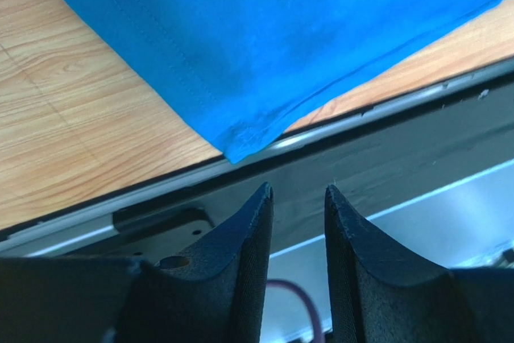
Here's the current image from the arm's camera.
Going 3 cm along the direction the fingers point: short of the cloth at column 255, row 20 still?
yep

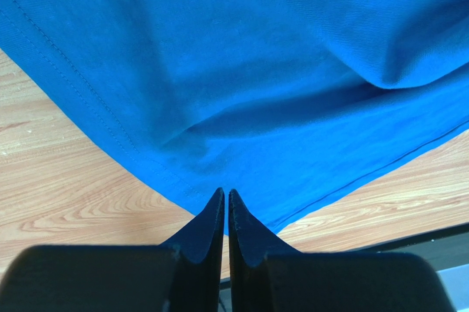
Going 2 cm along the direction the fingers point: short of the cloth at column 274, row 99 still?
yep

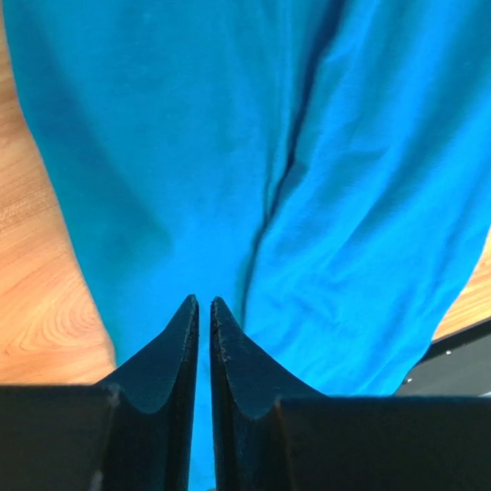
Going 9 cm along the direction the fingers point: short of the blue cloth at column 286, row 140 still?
nope

